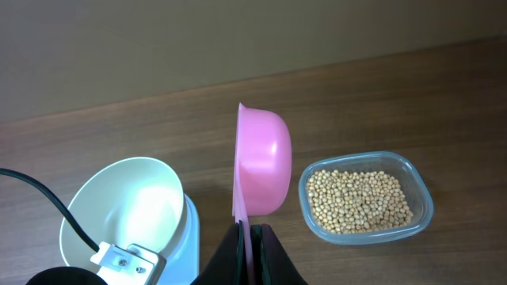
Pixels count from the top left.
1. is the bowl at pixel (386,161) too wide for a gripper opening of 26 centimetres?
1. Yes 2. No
2. No
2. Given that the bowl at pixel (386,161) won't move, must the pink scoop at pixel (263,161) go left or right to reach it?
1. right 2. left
1. right
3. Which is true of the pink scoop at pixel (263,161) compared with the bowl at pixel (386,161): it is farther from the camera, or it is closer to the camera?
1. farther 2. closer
2. closer
